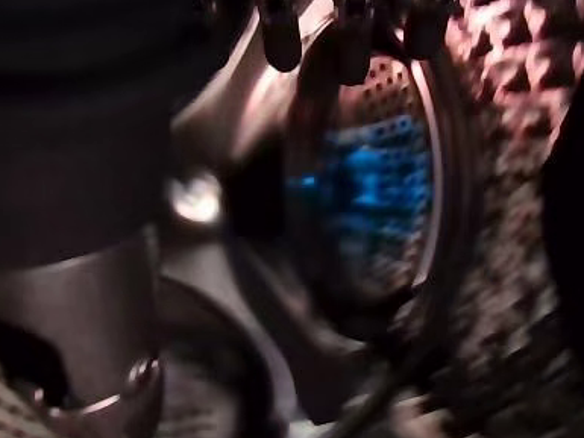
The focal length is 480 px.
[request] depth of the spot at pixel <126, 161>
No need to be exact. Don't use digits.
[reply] Seven centimetres
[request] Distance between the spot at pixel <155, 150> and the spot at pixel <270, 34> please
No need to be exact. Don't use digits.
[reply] Eight centimetres
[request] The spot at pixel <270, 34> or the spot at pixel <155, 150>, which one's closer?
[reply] The spot at pixel <155, 150>
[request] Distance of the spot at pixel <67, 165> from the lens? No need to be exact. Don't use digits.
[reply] Six centimetres
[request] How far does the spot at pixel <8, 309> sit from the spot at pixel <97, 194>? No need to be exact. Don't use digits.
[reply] Three centimetres
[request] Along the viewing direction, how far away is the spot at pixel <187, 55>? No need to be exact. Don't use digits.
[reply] Six centimetres
